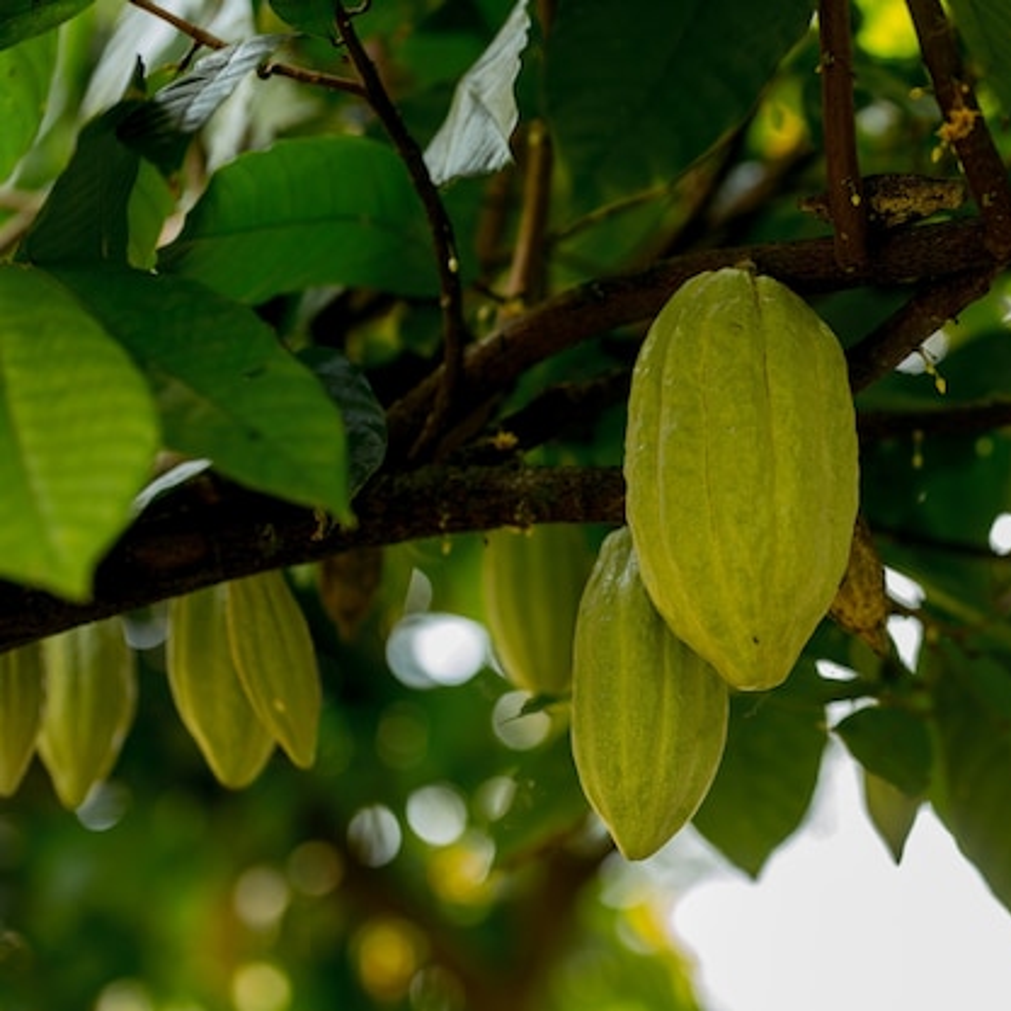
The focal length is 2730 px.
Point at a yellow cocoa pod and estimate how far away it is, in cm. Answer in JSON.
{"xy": [743, 469], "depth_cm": 113.1}
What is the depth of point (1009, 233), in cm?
114.1
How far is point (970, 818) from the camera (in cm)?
149.3
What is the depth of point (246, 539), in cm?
127.7
